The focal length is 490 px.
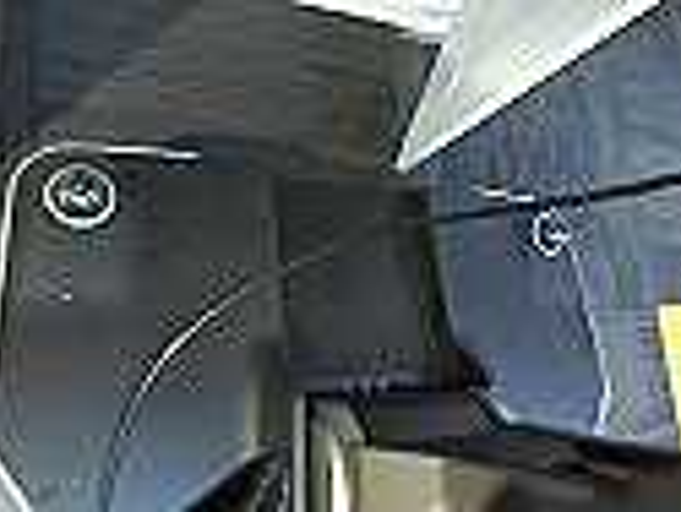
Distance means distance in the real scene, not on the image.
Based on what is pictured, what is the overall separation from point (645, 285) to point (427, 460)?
105.5cm

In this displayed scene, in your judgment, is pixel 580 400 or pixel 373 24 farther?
pixel 373 24

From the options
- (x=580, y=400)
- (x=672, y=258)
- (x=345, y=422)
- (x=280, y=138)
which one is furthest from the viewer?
(x=672, y=258)

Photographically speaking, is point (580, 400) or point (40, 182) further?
point (580, 400)

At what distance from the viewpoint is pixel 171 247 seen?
43.5 cm

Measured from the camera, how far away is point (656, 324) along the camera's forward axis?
3.598ft

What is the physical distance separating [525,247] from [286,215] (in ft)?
1.014

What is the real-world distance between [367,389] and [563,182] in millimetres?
803

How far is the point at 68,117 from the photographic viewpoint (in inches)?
26.65

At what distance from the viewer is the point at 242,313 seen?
1.443 feet

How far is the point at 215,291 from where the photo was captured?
0.437 metres

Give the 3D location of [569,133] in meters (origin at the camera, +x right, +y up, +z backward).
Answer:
(0.523, 0.280, -1.115)

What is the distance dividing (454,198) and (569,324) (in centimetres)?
21.5

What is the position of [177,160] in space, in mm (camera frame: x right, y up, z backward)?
(-154, 90, -467)

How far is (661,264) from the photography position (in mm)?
1148

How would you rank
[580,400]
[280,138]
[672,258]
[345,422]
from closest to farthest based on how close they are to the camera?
[345,422] → [580,400] → [280,138] → [672,258]

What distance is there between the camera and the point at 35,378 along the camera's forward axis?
1.176 ft

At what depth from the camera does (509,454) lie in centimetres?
30.0

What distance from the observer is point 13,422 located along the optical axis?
13.54 inches

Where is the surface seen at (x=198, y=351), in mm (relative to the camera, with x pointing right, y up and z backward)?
(-120, -81, -413)

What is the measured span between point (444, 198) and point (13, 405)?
0.470m

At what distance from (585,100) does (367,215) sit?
33.79 inches

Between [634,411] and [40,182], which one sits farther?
[634,411]
